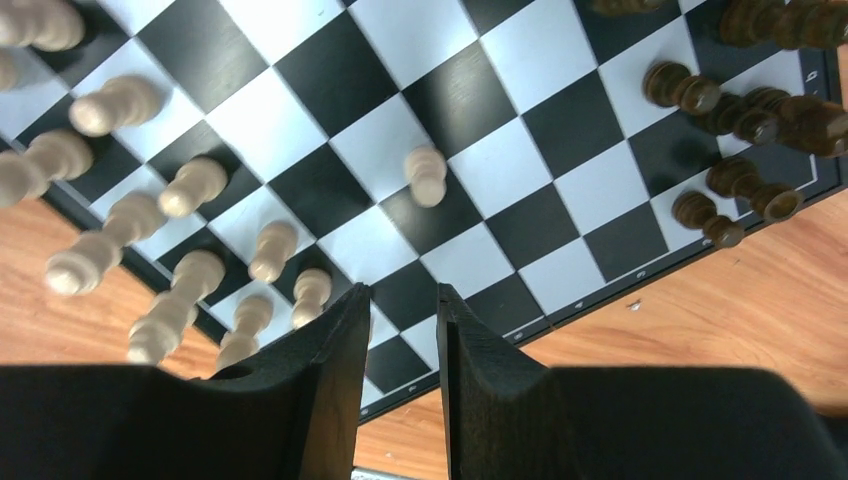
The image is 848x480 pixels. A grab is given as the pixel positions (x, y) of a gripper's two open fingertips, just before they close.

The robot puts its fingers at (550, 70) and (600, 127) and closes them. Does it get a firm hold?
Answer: No

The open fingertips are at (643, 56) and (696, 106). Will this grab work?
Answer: Yes

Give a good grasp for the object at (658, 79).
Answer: [[669, 130], [672, 38]]

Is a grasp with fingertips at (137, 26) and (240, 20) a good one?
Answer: No

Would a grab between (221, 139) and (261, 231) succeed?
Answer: No

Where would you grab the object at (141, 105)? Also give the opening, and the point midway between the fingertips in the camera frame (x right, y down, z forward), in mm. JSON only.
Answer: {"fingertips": [[46, 97], [208, 106]], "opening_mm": 52, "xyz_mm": [-98, -46, 144]}

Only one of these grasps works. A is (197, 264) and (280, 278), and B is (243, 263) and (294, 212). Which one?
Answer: B

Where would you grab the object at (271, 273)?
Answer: [[232, 233], [316, 250]]

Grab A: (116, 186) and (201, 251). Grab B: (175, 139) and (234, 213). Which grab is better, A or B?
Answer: B

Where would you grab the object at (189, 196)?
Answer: [[156, 143], [241, 214]]

